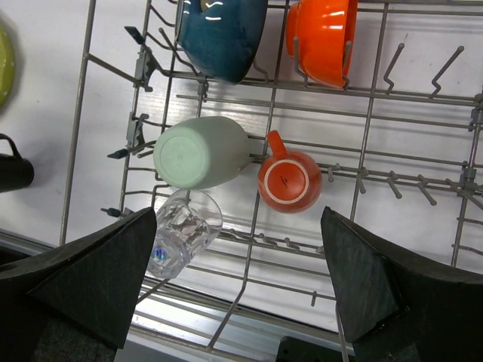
Operator: A list of the two items meant to run from right to left was accidentally written left to right. Which item heads that mistaken list, the small orange cup at (289, 175) or the pale green cup at (201, 152)?
Robot: the pale green cup
Operator: If the pale green cup at (201, 152) were nudged slightly to the left from the camera's view, would the pale green cup at (201, 152) and the small orange cup at (289, 175) end up closer together or further apart?
Robot: further apart
